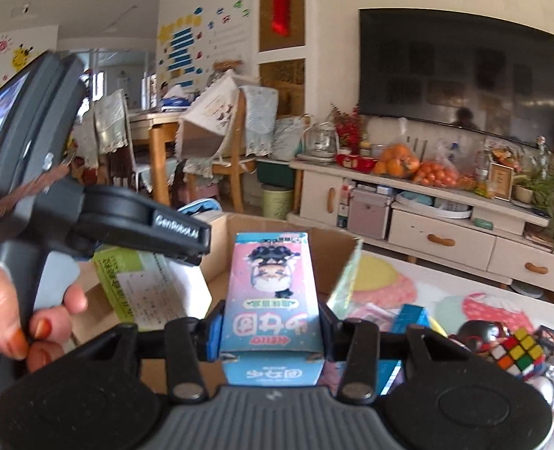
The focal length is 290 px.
Prompt: how far the spot at <174, 358> from the spot at <333, 1>
Options: 5369 mm | 1868 mm | 3776 mm | 2656 mm
Response: 1868 mm

Prompt: How far does the camera sit from the spot at <333, 1>?
Options: 1280 mm | 2540 mm | 1803 mm
Response: 1280 mm

Prompt: Which sits closer to the camera, the spot at <85, 122> or the spot at <429, 201>, in this frame?
Options: the spot at <85, 122> | the spot at <429, 201>
Response: the spot at <429, 201>

